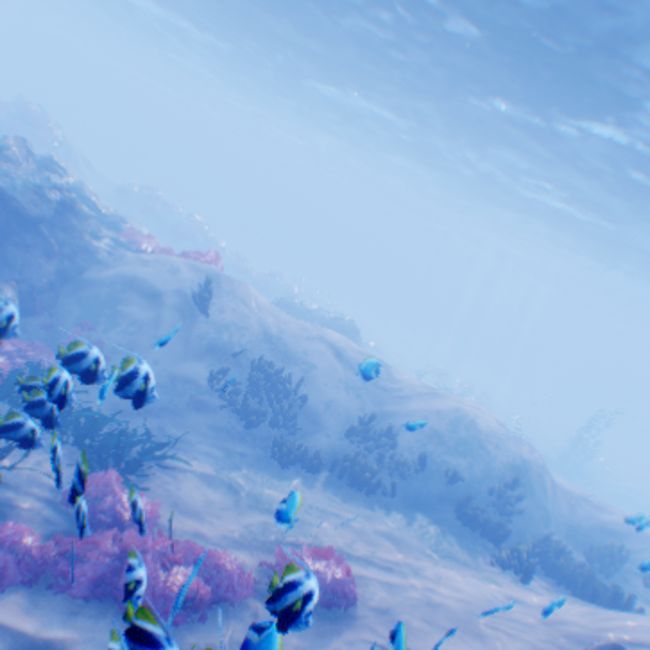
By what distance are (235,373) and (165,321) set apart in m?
2.35

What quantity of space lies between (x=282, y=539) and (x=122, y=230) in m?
12.4

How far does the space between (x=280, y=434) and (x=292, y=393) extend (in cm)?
133

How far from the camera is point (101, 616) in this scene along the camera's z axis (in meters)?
7.00

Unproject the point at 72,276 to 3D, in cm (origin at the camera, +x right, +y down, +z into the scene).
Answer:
(-701, -126, 1545)

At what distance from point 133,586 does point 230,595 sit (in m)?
4.38

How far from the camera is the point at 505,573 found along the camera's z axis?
11992mm

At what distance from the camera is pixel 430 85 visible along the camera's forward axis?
24917 mm

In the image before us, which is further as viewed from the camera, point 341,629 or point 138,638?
point 341,629

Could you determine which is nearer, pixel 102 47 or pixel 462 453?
pixel 462 453

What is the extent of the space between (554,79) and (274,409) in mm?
13139

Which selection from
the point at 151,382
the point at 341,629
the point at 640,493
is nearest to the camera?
the point at 151,382

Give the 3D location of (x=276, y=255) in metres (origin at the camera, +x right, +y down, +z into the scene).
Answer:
(-7.02, -9.03, 79.34)

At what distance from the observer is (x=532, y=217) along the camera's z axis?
4108 centimetres

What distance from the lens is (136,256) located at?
1696 centimetres

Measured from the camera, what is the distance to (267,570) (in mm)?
8949

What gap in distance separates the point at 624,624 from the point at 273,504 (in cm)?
652

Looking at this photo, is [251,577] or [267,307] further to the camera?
[267,307]

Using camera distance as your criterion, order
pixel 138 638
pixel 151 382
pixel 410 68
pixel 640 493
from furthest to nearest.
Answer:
pixel 640 493 > pixel 410 68 > pixel 151 382 > pixel 138 638

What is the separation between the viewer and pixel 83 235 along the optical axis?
51.6ft

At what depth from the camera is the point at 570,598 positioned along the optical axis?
451 inches

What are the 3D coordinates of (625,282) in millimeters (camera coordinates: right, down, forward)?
(23203, -2959, 47686)

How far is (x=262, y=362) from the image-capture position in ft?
51.5
